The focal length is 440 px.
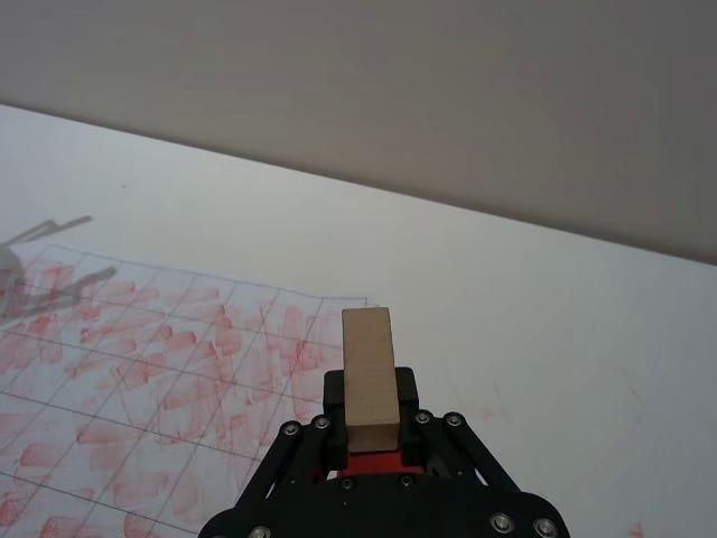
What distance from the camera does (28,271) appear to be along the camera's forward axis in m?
0.336

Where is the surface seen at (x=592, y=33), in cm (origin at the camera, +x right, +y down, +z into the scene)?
(13.8, -14.0, 26.0)

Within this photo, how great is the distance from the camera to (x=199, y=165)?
411 millimetres

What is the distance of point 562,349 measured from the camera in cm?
26.9

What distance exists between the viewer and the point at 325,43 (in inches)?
13.21

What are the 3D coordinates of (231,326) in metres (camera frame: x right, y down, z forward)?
(-0.085, 0.038, 0.293)

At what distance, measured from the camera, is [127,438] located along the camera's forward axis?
0.242 meters

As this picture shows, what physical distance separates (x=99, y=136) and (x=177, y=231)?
0.616ft

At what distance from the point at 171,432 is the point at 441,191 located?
10.58 inches

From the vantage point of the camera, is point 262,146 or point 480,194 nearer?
point 480,194

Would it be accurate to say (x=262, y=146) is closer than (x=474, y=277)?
No

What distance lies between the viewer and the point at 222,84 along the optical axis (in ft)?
1.311

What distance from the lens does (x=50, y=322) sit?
301mm

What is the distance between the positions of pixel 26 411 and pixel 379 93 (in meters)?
0.318

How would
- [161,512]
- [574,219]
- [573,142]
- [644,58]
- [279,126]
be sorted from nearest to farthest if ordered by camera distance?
[161,512]
[644,58]
[573,142]
[574,219]
[279,126]

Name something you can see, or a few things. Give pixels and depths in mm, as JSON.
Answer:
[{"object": "stamp", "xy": [370, 381], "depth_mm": 159}]

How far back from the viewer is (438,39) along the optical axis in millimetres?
299

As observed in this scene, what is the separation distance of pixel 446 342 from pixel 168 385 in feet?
0.564
